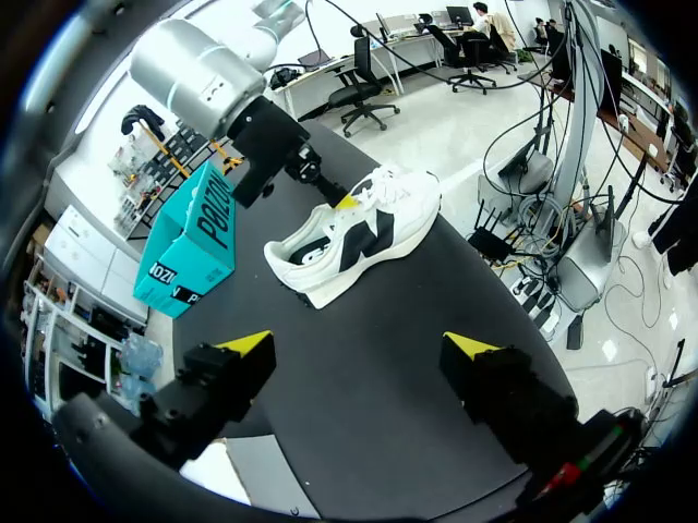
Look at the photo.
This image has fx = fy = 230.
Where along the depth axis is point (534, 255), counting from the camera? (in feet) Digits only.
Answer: 2.5
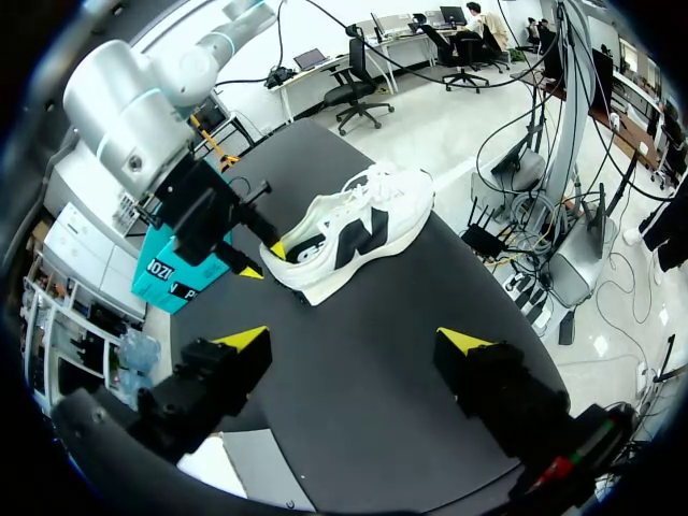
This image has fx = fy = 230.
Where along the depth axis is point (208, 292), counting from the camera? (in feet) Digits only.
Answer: 1.6
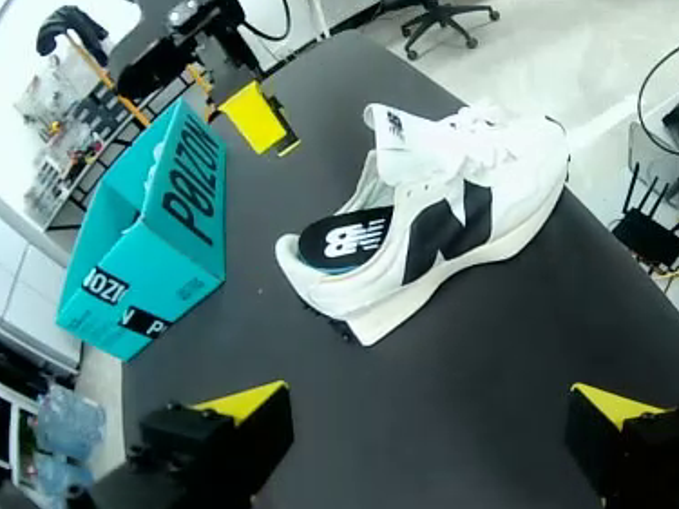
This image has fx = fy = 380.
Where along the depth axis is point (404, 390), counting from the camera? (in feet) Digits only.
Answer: 1.0
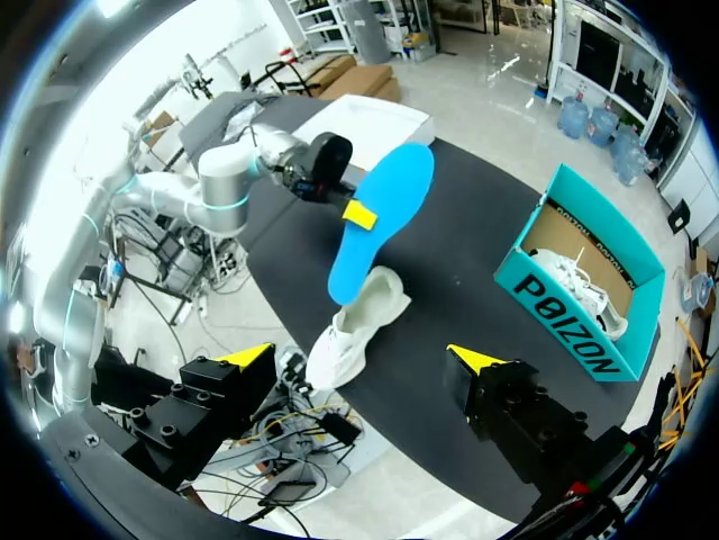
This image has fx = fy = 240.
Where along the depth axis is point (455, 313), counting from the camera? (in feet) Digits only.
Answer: 1.5
